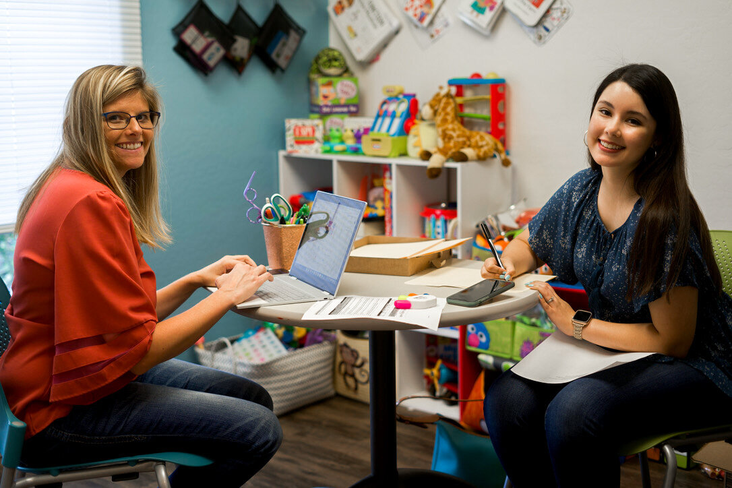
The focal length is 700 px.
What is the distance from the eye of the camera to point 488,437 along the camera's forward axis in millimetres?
1991

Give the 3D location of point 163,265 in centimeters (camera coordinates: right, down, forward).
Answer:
(-84, 9, 288)

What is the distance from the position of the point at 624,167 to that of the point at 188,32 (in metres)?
1.90

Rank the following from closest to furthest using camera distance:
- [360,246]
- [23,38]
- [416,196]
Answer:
[360,246]
[23,38]
[416,196]

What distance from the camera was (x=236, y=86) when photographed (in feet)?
9.99

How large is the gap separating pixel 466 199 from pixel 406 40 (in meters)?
0.88

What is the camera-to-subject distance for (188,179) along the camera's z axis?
2932 mm

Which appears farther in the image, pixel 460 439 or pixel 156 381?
pixel 460 439

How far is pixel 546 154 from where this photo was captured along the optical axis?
2.68m

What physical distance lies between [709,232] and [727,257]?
0.10 meters

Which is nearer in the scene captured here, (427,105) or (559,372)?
(559,372)

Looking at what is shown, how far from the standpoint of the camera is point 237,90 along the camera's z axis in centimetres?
305

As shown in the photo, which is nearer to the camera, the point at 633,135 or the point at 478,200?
the point at 633,135

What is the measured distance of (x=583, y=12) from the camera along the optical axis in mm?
2502

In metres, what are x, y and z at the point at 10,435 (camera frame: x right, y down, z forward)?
(-0.64, 0.35, 1.26)

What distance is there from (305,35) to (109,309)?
2262 mm

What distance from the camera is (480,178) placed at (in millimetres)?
2633

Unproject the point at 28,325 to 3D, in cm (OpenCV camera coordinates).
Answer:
(-65, 16, 134)

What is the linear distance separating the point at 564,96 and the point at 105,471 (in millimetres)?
2023

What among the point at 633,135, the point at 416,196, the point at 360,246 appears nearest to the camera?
the point at 633,135

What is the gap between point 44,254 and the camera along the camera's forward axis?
4.29 feet

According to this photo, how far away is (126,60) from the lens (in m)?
2.67

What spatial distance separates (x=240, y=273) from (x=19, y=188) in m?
1.30
